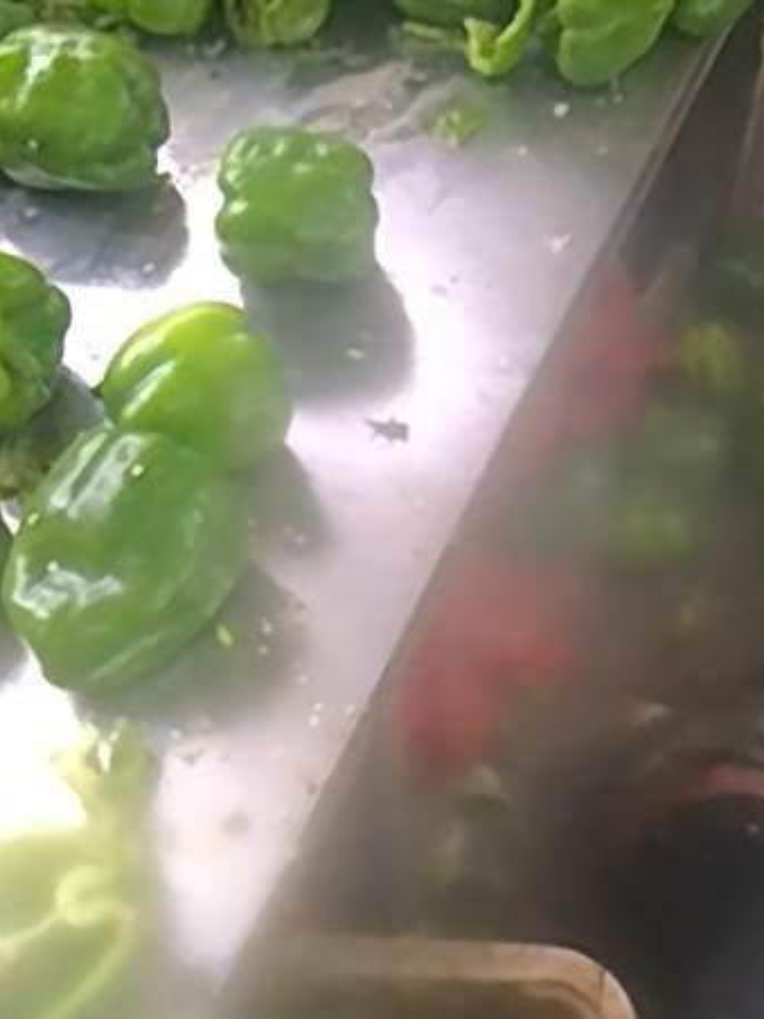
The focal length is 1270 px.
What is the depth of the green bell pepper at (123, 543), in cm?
57.0
